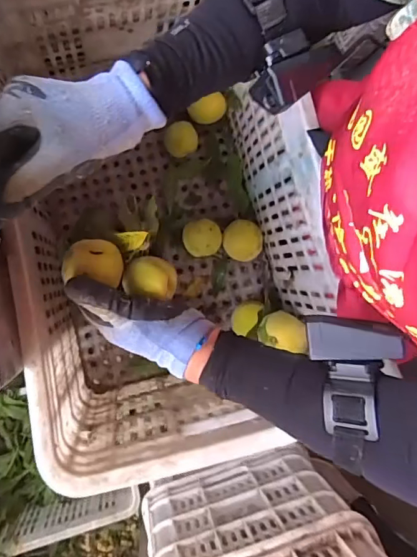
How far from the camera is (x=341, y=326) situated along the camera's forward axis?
379mm

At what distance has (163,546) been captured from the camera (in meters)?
0.819

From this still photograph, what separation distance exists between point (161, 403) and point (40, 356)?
8.30 inches

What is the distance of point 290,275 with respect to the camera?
0.615 metres

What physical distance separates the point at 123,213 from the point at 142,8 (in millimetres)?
322

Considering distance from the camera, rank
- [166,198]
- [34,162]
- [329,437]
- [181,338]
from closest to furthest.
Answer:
[34,162]
[329,437]
[181,338]
[166,198]

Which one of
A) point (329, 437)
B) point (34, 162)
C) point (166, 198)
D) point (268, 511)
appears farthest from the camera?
point (268, 511)

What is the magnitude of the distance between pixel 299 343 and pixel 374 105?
37.9 cm

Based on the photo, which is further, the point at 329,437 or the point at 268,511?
the point at 268,511

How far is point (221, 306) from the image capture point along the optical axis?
0.717 m

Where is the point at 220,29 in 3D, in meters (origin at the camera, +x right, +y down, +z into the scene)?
(0.008, -0.183, 0.286)

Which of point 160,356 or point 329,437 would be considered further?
point 160,356

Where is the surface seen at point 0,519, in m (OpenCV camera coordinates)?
(-0.578, 0.625, 1.230)

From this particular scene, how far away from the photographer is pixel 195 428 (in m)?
0.494

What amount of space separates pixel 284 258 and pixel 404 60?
1.201 feet

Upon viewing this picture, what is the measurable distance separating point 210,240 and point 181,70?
15.42 inches

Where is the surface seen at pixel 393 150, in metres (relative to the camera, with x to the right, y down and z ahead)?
(0.103, -0.078, 0.254)

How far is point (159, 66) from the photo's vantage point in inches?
10.46

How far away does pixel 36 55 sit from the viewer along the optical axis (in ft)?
1.760

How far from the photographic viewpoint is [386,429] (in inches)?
15.04

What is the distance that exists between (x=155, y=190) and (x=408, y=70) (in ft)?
1.646

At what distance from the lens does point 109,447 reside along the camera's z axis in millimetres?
473

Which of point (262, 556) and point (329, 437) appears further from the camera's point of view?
point (262, 556)
